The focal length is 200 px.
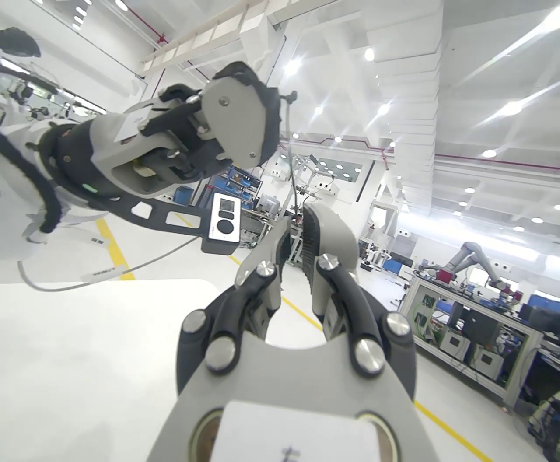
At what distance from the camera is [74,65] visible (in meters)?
4.883

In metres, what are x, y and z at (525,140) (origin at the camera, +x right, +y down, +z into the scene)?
(4.417, -1.463, 3.764)

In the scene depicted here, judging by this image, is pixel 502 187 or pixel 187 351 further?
pixel 502 187

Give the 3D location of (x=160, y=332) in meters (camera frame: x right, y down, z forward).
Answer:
(-0.302, 0.258, 0.432)

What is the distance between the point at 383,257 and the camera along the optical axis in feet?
20.857

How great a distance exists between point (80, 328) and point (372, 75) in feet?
16.618

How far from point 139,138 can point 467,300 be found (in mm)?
3500

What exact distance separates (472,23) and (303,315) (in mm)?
4570

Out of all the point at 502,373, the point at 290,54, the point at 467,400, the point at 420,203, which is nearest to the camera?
the point at 467,400

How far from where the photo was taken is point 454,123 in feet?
13.505

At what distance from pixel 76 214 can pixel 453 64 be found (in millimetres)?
4860

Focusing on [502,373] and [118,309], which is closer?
[118,309]

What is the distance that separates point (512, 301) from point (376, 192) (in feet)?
14.528

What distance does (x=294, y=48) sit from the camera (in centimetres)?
456.3

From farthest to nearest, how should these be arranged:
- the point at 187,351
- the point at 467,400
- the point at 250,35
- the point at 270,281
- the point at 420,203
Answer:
the point at 420,203
the point at 250,35
the point at 467,400
the point at 270,281
the point at 187,351

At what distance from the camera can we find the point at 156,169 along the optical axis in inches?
4.94

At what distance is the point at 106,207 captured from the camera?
0.501 feet

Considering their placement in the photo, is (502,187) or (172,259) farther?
(502,187)

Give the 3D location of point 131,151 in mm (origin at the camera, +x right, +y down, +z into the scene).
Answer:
(-98, -39, 116)

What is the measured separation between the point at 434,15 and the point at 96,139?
405.7 centimetres

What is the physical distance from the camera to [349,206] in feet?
21.973

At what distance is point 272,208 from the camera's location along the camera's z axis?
4.497 meters

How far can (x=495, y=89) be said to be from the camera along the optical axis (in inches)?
129.04
